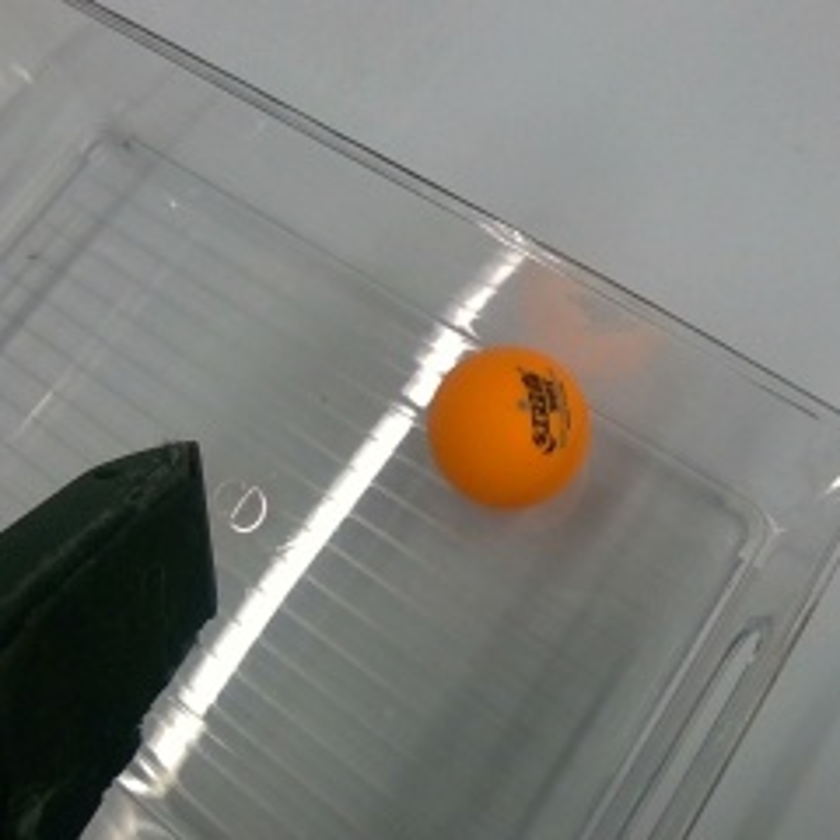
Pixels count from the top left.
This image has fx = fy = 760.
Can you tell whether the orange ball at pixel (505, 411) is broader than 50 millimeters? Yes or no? no
